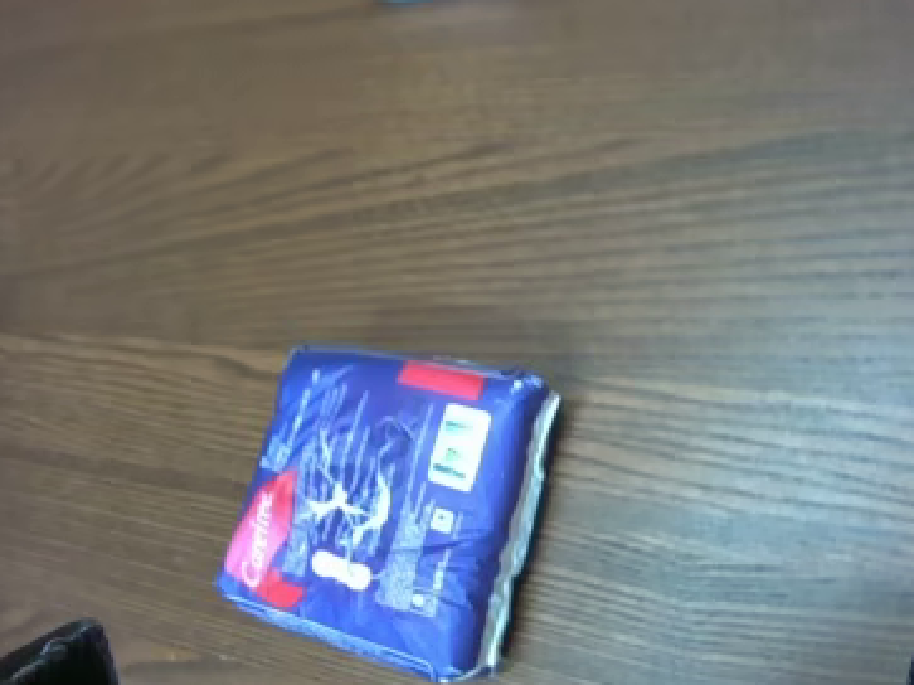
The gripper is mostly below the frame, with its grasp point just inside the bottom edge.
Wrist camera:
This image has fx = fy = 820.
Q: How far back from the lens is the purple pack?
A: about 33.4 cm
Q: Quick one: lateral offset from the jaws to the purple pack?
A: 4.9 cm left
